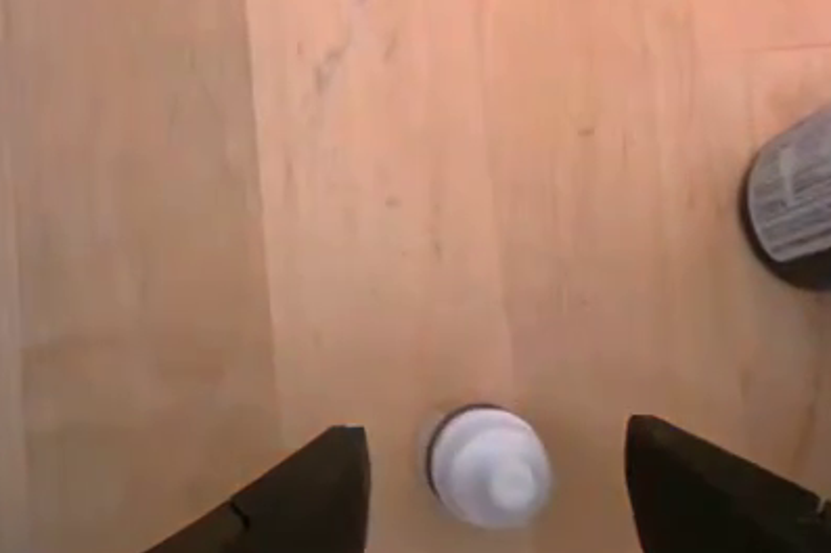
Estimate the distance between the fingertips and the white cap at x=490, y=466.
approx 0.4 in

